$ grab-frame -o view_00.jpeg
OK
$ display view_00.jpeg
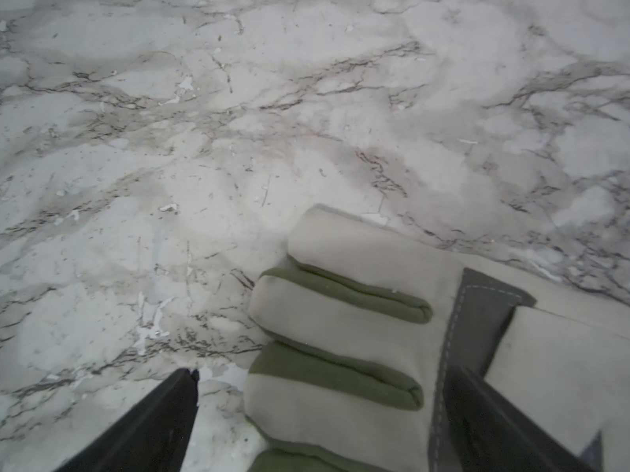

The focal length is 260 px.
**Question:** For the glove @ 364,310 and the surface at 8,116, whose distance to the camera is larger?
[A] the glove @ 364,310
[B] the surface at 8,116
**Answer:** B

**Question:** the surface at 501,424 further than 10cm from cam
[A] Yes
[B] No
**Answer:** B

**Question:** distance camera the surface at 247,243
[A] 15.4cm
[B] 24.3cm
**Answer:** A

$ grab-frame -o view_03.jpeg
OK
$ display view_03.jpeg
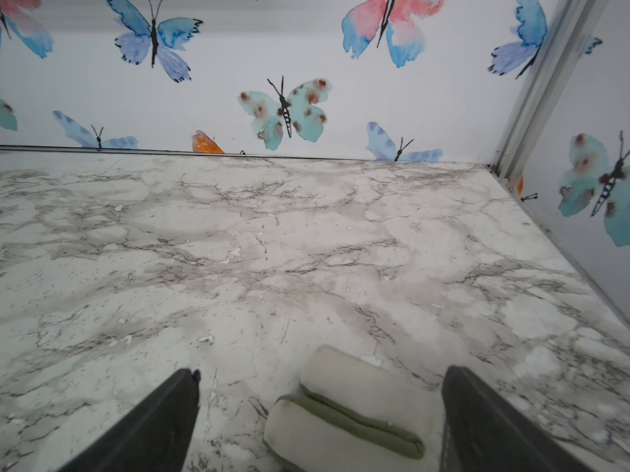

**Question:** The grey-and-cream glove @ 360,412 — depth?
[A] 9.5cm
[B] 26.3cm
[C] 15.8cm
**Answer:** C

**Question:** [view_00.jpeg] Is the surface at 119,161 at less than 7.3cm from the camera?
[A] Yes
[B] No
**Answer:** B

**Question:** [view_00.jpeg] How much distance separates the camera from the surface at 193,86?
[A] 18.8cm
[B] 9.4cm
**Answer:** A

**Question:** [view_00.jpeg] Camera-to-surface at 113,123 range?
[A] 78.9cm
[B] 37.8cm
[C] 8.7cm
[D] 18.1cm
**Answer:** D

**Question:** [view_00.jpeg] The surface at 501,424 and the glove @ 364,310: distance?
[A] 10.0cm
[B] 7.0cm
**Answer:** B

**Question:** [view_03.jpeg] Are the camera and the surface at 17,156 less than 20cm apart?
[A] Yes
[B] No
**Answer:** B

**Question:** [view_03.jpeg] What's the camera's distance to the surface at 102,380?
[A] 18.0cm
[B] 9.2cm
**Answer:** A

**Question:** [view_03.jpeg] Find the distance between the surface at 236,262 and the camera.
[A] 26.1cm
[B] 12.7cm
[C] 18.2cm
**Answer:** A

